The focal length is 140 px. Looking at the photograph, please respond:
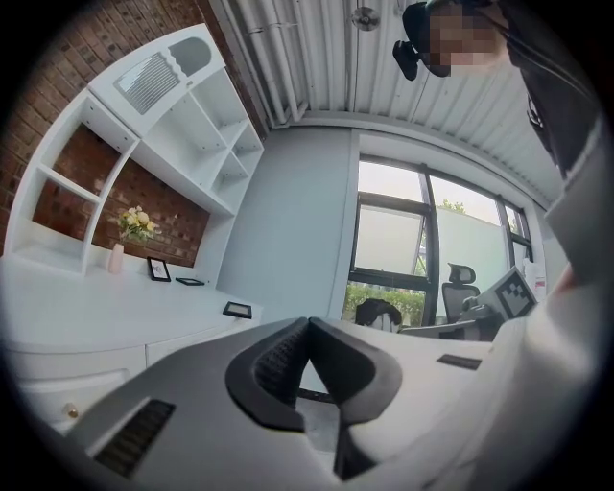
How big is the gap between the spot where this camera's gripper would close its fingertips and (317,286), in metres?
0.954

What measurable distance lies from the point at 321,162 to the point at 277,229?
80.2cm

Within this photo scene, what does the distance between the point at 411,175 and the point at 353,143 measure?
87.8cm

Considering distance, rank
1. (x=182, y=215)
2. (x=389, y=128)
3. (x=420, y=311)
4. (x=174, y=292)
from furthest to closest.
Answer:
(x=389, y=128) → (x=420, y=311) → (x=182, y=215) → (x=174, y=292)

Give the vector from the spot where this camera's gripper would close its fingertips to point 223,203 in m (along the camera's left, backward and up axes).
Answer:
(0.498, -0.667, 0.295)

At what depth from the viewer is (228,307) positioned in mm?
520

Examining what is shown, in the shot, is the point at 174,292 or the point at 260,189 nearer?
the point at 174,292

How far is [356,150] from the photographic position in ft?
4.286

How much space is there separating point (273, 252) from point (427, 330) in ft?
3.587

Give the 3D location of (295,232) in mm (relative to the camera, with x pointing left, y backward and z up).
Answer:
(85, -1161, 95)

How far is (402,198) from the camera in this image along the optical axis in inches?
55.33

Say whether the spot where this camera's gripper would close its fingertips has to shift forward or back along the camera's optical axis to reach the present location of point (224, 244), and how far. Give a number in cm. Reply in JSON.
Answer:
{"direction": "forward", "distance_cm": 75.6}

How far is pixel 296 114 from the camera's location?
1199mm

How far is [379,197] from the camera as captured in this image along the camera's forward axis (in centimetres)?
142.1

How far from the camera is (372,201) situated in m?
1.429

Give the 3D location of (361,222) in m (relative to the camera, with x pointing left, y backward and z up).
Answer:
(-0.594, -1.480, 0.229)

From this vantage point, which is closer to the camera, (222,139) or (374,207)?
(222,139)

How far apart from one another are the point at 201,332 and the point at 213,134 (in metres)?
0.921

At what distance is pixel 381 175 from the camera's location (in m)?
1.551

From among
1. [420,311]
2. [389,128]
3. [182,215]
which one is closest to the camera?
[182,215]

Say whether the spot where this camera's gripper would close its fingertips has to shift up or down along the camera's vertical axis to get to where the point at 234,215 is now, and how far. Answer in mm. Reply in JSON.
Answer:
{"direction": "up", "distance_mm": 249}

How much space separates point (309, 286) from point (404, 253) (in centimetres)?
107.8

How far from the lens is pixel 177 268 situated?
0.715 m

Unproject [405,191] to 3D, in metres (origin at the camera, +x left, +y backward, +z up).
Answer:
(-1.185, -1.466, 0.632)

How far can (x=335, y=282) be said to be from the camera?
39.96 inches

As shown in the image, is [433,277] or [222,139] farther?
[433,277]

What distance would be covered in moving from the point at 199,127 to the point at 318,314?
137.9 centimetres
